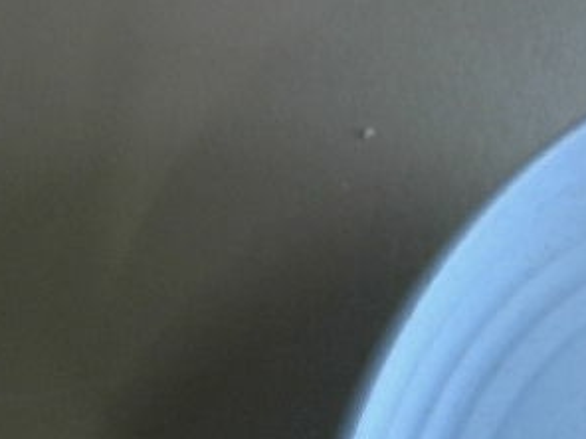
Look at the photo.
Input: depth of the surface at <42, 254>
In centimetres, please. Reply in plain English.
Output: About 18.1 centimeters from the camera.
Input: From this vantage point, how far off is the surface at <454, 32>? In centimetres, please. Reply in plain English.
Output: Somewhere near 22.0 centimeters.
Input: Along the viewing direction, how far away is the surface at <28, 188>? In centimetres, please. Reply in plain English.
Output: About 18.0 centimeters from the camera.
Input: Say the depth of the surface at <385, 86>. In centimetres, please. Reply in plain English.
Output: Approximately 21.2 centimeters.
Input: What's the range from the camera to the surface at <40, 267>? In centimetres, please. Reply in plain English.
Output: That's 18.1 centimeters.
Input: Which would the camera see as farther away: the surface at <557, 72> or the surface at <157, 408>? Reply in plain English.
Output: the surface at <557, 72>
Input: I'd like to know the distance between the surface at <157, 408> and the surface at <40, 267>. In centimetres, please. Reply in plain English.
Output: Estimated: 3.8 centimeters.
Input: Using depth, how far is the surface at <454, 32> from the surface at <557, 72>? In centimetres, please. Reply in plain English.
Output: Best guess: 3.1 centimeters.
